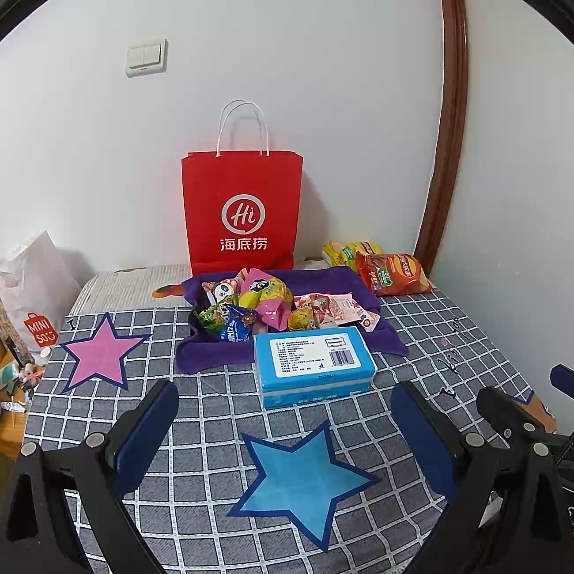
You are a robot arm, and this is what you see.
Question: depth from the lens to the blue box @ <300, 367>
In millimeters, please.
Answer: 339mm

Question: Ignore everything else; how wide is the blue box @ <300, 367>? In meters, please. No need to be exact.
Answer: 0.10m

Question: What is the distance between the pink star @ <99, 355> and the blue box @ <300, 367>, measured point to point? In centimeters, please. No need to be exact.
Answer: 34cm

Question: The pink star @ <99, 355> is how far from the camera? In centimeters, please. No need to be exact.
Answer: 38cm

